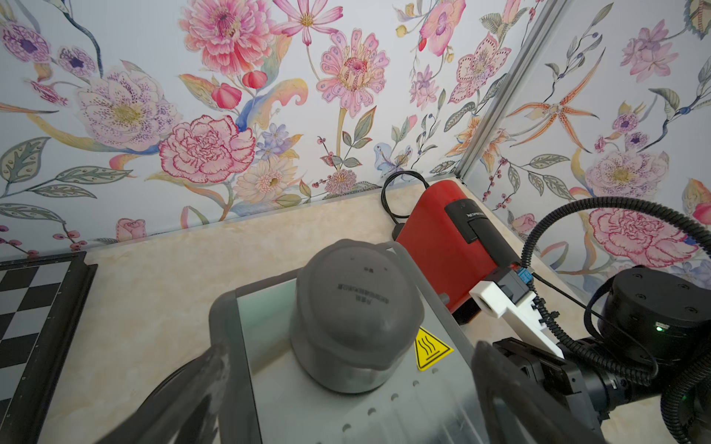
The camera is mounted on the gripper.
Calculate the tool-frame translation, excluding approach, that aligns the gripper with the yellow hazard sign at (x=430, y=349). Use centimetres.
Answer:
It's 5.3 centimetres to the right and 6.2 centimetres down.
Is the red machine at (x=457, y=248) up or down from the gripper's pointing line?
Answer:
To aim directly at the red machine at (x=457, y=248), the end effector must shift, in its own frame, down.
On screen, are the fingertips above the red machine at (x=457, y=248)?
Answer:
No.
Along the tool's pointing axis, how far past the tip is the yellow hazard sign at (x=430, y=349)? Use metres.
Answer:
Around 0.050 metres forward.
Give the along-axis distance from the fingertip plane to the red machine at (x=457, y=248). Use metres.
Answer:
Still 0.252 metres.
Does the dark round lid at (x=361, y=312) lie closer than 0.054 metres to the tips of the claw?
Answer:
yes
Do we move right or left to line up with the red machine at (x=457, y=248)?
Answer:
For the red machine at (x=457, y=248), it's right.
